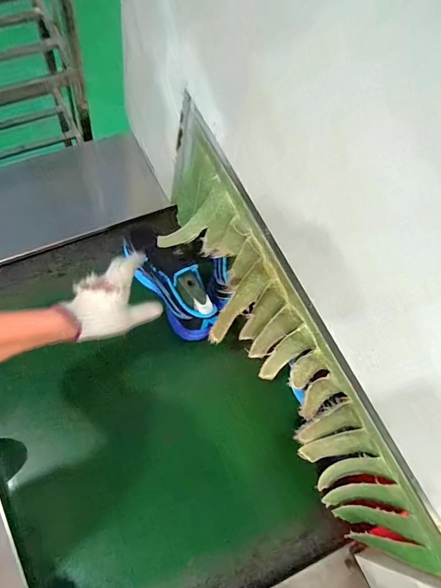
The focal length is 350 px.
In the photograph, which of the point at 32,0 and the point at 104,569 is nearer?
the point at 104,569

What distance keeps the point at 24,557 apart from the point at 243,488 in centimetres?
41.5

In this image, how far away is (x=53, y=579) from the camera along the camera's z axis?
47.8 cm

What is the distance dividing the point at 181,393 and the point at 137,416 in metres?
0.101

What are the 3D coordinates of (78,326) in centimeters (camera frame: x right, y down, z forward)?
(-20.5, 5.0, 47.9)

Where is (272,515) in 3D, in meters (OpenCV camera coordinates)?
(0.099, 0.425, 0.622)

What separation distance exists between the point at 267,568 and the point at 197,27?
86.5 centimetres

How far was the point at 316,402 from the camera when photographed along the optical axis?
0.585 metres

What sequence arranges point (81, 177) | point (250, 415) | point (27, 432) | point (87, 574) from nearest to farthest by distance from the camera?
point (87, 574) < point (27, 432) < point (250, 415) < point (81, 177)

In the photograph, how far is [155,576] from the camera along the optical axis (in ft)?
1.727

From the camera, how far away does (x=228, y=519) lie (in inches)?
23.81

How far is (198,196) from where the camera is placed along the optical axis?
705 mm

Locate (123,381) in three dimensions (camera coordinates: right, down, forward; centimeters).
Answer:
(-20.0, 18.2, 67.6)

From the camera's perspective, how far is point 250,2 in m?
0.519

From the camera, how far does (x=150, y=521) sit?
0.569 meters

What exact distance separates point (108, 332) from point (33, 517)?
0.371 m

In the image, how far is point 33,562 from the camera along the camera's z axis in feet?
1.576

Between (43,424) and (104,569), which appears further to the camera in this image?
(43,424)

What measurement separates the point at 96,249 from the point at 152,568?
656 mm

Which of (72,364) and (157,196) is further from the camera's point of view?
(157,196)

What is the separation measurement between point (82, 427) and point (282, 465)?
0.407 meters

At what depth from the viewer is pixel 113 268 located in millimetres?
575

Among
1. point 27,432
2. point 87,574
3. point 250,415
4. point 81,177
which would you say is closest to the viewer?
point 87,574
